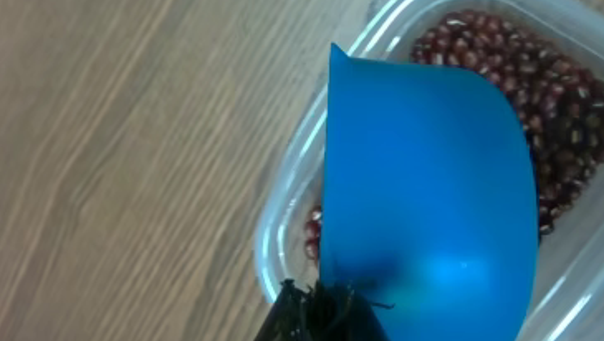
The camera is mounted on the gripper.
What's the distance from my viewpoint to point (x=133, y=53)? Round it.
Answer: It's about 30 cm away.
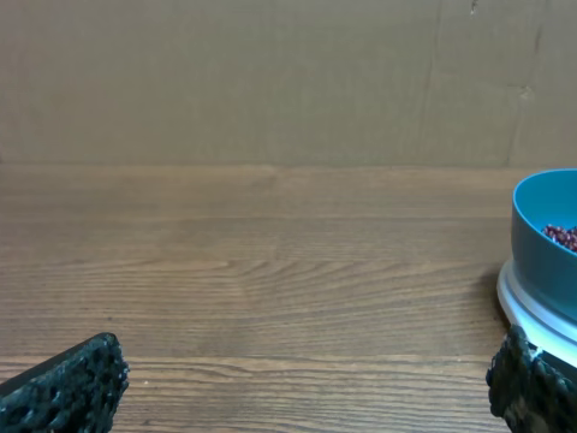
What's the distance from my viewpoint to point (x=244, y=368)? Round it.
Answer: It's about 29 cm away.
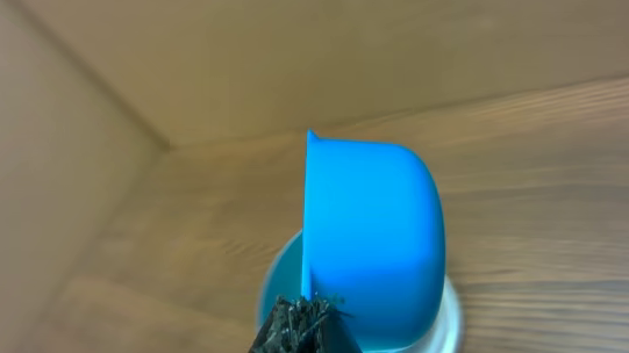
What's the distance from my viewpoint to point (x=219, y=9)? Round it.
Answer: It's about 58 cm away.
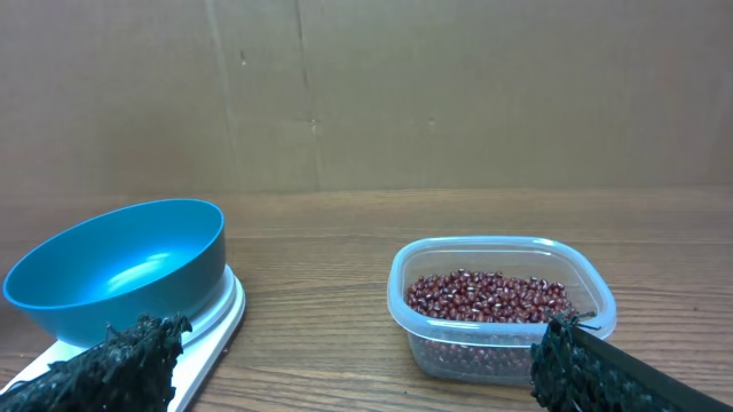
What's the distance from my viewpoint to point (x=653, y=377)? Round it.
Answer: It's about 7 cm away.
